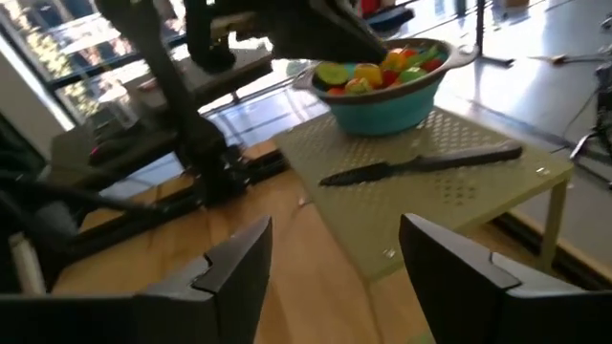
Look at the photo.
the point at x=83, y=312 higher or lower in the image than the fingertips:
lower
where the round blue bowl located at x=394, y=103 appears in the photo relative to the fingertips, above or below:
above
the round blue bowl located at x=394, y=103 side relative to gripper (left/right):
right
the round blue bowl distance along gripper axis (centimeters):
27
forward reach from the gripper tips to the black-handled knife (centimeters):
23
